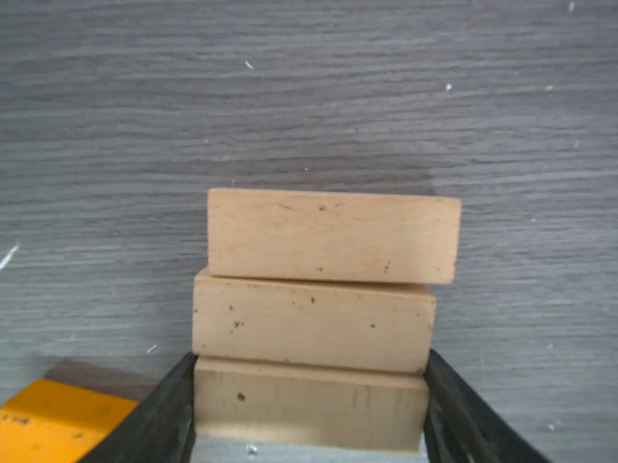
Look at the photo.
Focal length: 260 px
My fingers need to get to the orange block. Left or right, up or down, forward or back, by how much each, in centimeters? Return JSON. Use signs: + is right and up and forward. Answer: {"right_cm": -8.1, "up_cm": -0.7, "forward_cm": -1.1}
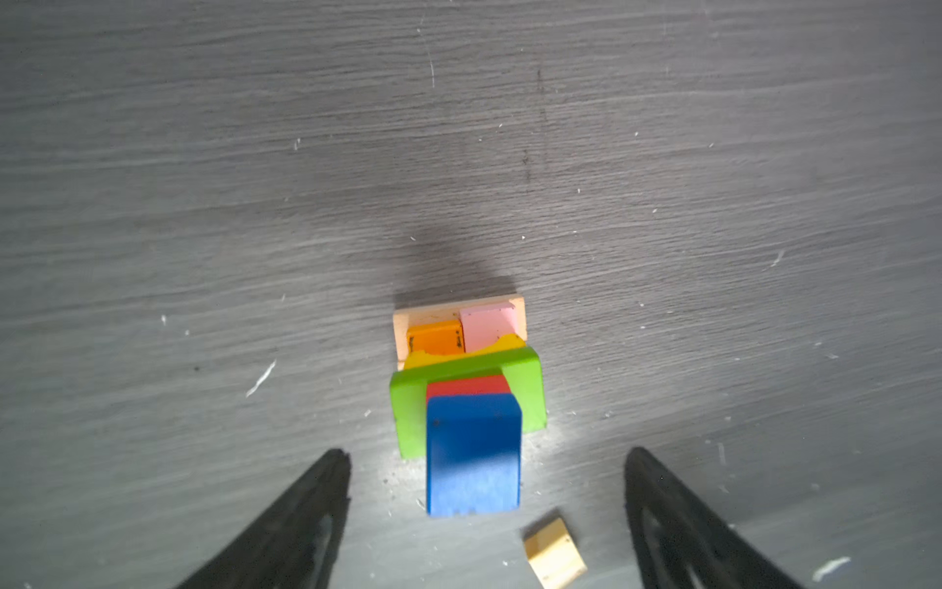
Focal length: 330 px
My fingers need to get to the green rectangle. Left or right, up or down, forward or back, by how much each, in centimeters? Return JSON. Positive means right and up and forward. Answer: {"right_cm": 1.5, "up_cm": 0.1, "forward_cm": 4.3}
